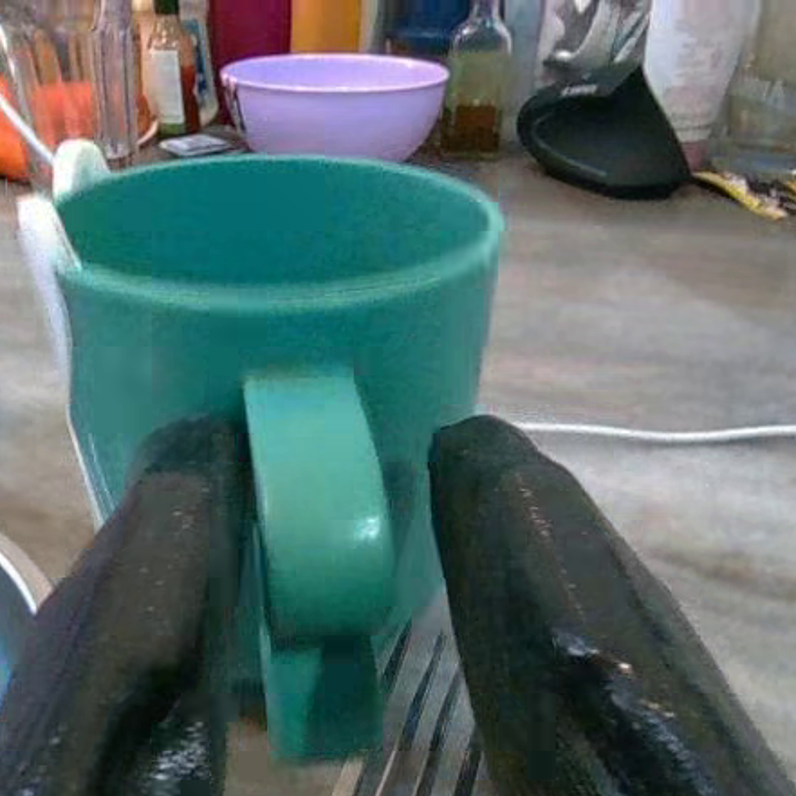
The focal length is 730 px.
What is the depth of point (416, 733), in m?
0.143
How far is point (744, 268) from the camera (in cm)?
35.0
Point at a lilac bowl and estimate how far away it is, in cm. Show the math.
Position in the image: (298, 103)
Edge pixels: (228, 98), (439, 110)
Size in pixels = sqrt((439 - 228)^2 + (110 - 98)^2) = 211 px
Physical size: about 12.6 cm
Depth = focal length * physical size / size in pixels = 730 * 12.6 / 211 = 43.6 cm
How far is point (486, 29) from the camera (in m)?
0.483
